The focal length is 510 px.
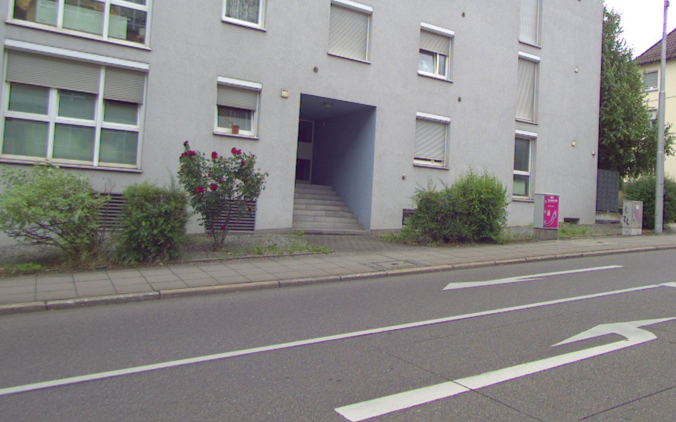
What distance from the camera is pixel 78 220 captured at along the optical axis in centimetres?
905

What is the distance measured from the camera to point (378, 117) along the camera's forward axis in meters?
14.9

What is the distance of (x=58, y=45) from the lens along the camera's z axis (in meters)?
10.7

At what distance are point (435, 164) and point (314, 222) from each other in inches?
177

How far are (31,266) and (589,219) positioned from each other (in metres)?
18.9

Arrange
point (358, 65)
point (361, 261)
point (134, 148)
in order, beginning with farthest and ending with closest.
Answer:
point (358, 65)
point (134, 148)
point (361, 261)

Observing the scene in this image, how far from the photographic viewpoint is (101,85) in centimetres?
1135

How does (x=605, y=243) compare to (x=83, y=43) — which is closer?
(x=83, y=43)

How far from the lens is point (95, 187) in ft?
30.8

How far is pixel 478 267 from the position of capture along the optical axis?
997cm

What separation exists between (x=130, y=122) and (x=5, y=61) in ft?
8.67

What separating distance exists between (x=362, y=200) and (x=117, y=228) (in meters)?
7.48

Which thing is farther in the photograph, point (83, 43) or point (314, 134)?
point (314, 134)

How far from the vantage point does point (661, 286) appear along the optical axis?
304 inches

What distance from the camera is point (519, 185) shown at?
18.6 metres

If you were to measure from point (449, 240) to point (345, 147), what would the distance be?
4882 mm

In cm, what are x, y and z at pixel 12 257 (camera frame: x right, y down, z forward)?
(-577, 78, 917)

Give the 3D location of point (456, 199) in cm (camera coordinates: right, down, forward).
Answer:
(308, -29, 1308)

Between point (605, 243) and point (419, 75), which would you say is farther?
point (419, 75)

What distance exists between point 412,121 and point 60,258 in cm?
1035

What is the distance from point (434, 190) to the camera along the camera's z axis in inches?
522

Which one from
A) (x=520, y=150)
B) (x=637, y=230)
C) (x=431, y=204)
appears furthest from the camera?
(x=520, y=150)

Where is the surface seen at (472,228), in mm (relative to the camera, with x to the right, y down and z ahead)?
(3578, 445, 13518)
